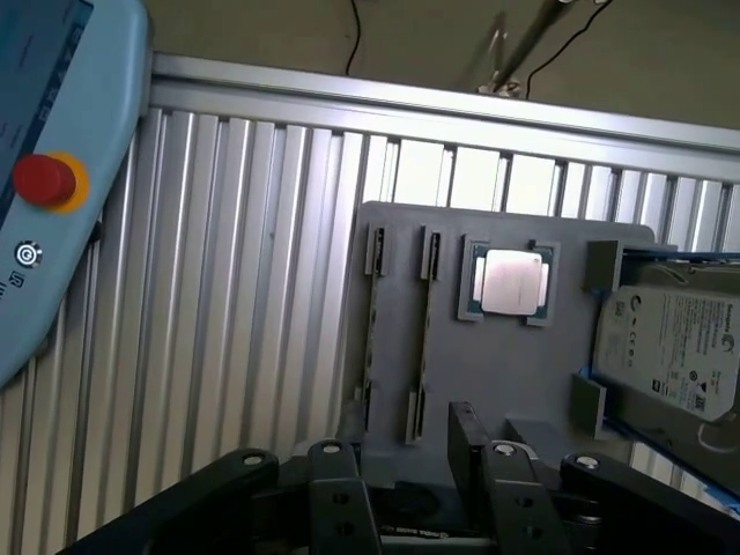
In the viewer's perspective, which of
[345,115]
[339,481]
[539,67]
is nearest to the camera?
[339,481]

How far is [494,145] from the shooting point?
12.53 inches

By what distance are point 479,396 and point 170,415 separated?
22.2 centimetres

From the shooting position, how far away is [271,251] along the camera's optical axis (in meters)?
0.33

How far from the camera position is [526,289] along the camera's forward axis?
0.991 feet

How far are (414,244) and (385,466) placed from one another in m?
0.15

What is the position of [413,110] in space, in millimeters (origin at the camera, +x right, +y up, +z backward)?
(31, 121, -320)

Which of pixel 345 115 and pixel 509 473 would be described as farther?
pixel 345 115

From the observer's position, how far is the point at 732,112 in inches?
44.20

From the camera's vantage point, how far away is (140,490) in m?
0.33

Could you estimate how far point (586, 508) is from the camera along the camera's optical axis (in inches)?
3.68

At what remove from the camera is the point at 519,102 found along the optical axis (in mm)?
316

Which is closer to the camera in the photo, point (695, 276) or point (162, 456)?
point (695, 276)

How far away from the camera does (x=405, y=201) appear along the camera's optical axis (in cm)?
31.9

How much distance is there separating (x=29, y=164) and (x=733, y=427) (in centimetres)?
38.1

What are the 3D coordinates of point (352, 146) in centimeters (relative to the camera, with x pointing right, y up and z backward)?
(-1.2, 9.6, -31.9)

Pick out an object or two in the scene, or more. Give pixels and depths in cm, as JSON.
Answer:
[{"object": "processor chip", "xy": [509, 283], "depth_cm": 30.2}, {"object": "silver hard drive", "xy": [676, 348], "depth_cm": 23.4}, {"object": "grey fixture plate", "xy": [509, 383], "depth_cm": 31.9}, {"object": "ram", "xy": [424, 335], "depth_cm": 31.2}, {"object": "red button", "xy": [46, 178], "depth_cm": 25.7}, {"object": "ribbed metal table", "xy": [232, 290], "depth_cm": 32.5}]

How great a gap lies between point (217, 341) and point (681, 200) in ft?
1.14
